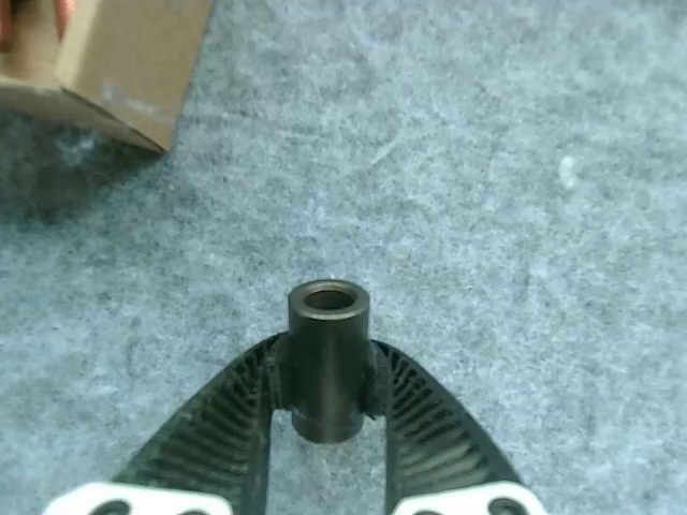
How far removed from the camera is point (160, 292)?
14.2 cm

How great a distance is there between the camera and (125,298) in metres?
0.142

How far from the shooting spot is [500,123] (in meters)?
0.143

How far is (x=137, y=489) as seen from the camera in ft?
0.237

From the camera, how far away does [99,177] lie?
14.4 centimetres

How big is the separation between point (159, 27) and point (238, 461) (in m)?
0.102

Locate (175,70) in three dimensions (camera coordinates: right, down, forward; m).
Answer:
(-0.050, -0.052, 0.134)

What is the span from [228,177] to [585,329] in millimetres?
114

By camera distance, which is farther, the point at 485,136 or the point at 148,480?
the point at 485,136

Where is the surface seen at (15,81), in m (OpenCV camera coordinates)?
(-0.068, -0.036, 0.097)

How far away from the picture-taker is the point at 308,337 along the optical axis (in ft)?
0.342

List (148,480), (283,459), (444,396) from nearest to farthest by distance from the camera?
(148,480) → (444,396) → (283,459)

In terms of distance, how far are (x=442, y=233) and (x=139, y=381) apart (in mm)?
99

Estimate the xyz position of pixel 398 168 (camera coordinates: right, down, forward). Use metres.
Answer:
(0.013, -0.026, 0.143)

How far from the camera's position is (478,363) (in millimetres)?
141

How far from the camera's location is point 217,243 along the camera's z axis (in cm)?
14.3

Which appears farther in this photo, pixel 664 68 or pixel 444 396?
pixel 664 68

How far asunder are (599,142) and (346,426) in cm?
10.8

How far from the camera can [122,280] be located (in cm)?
14.2

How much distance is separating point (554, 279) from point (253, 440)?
0.097 metres

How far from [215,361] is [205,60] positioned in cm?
8.9

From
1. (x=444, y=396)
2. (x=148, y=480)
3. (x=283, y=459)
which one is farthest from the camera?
(x=283, y=459)
